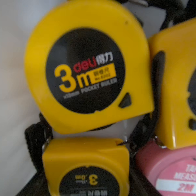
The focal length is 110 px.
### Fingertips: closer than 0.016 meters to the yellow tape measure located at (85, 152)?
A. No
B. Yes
A

